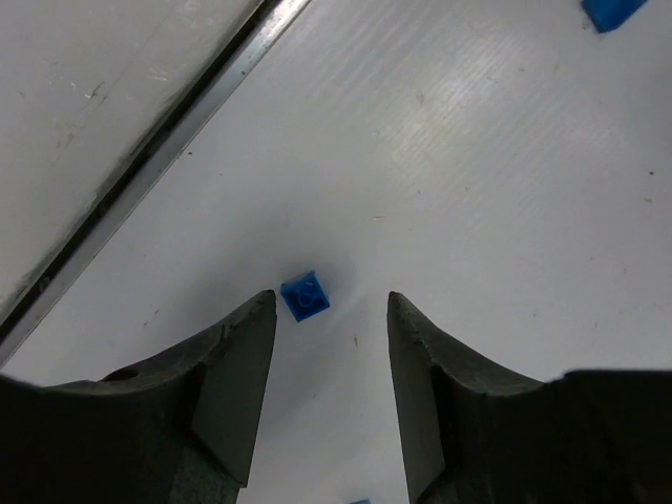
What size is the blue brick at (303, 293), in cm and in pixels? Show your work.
True size ≈ 1.8 cm
Endpoints: (296, 279), (313, 314)
Size in the image = √((313 - 296)² + (314 - 279)²) = 39 px
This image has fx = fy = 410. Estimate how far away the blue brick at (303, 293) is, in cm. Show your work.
Depth = focal length · true size / size in the image = 410 · 1.8 / 39 = 18.9 cm
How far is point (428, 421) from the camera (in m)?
0.072
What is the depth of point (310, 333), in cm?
18.9
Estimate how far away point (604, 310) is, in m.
0.203
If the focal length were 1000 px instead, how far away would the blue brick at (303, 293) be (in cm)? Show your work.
Depth = focal length · true size / size in the image = 1000 · 1.8 / 39 = 46.2 cm
